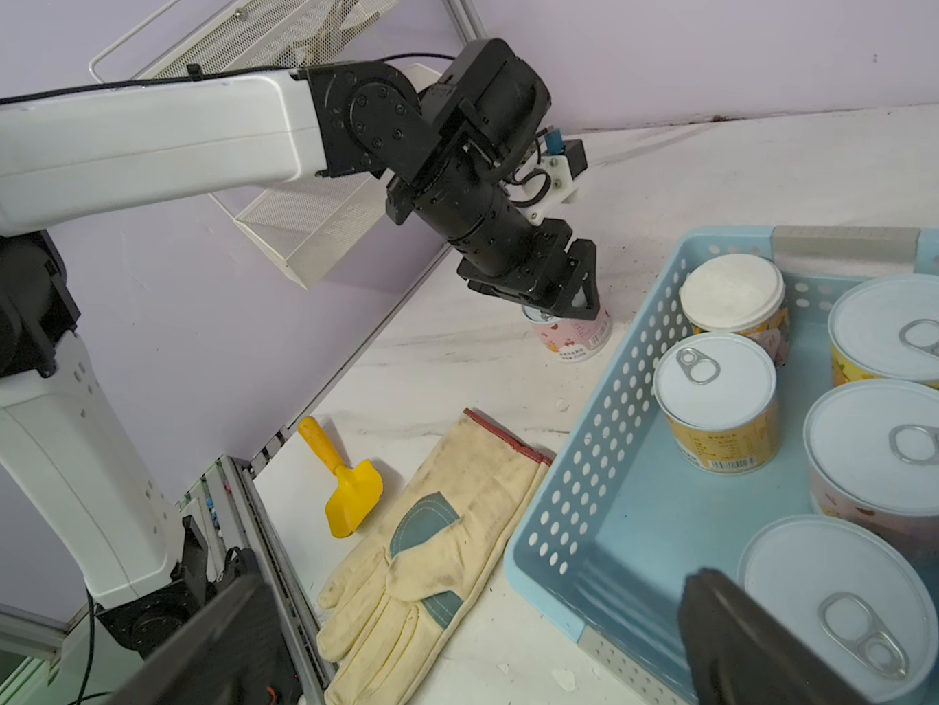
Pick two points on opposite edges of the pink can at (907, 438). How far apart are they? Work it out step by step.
True size ≈ 7.9 cm
Endpoints: (861, 525), (933, 389)
Apparent size = sqrt((933 - 861)^2 + (525 - 389)^2) = 154 px
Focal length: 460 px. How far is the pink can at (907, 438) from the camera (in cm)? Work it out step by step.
Distance from the camera = focal length * true size / apparent size = 460 * 7.9 / 154 = 23.6 cm
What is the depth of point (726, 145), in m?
0.555
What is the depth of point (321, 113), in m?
0.272
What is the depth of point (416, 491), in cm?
46.2
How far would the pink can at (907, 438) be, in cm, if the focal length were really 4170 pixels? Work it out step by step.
Distance from the camera = focal length * true size / apparent size = 4170 * 7.9 / 154 = 213.9 cm
